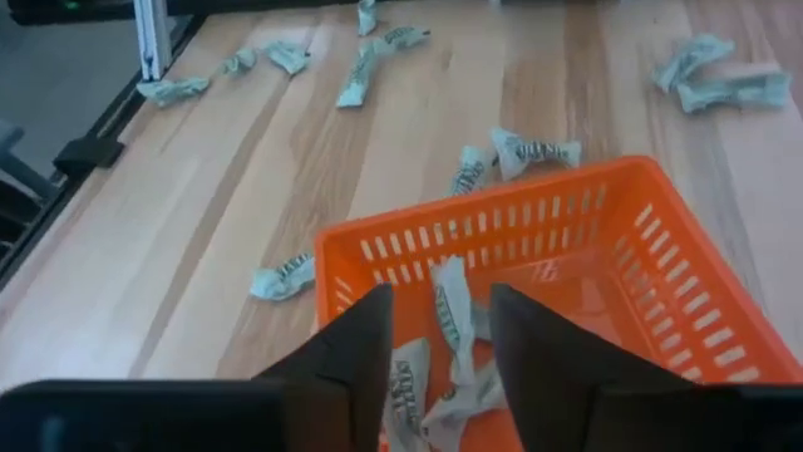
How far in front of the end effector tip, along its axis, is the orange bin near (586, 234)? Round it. 10 centimetres
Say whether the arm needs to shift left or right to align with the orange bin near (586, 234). Right
